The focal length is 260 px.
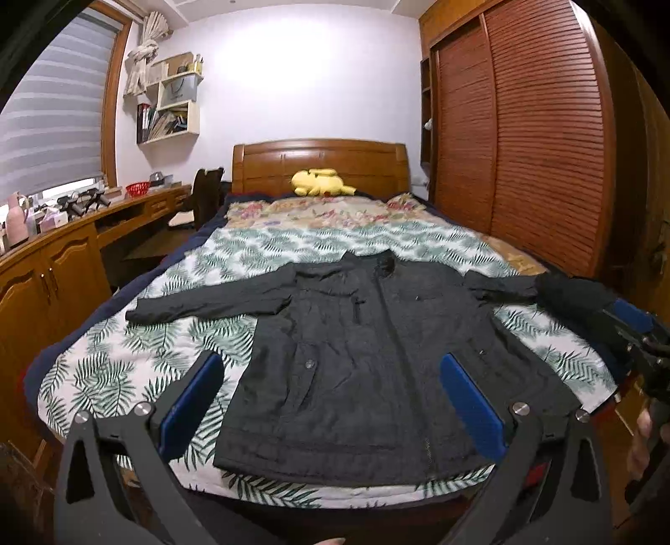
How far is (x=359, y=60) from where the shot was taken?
5.390 feet

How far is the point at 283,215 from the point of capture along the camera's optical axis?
5.166 ft

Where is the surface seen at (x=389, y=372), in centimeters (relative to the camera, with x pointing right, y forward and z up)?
(8.7, 36.9, -14.2)

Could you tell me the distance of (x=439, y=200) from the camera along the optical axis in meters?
1.718

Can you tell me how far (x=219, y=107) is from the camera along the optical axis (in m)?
1.692

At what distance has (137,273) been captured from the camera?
119.0 cm

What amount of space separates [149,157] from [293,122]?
4.492ft

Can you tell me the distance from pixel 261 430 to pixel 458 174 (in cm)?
169.8

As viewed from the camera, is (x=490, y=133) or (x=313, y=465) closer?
(x=313, y=465)

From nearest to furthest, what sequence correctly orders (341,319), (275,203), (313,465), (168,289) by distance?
(313,465), (341,319), (168,289), (275,203)

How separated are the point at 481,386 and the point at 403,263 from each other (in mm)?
734

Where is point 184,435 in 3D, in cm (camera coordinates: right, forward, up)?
(-5.3, 6.8, -5.6)

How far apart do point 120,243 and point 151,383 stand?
1.281 meters

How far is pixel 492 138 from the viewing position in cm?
100.4

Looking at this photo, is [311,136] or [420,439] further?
[311,136]

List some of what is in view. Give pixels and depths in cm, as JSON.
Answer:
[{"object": "bed", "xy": [126, 369], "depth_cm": 33.5}, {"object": "dark jacket", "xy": [369, 361], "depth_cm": 39.7}]

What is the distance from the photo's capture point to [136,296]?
1.939ft

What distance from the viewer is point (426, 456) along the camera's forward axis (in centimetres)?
23.1
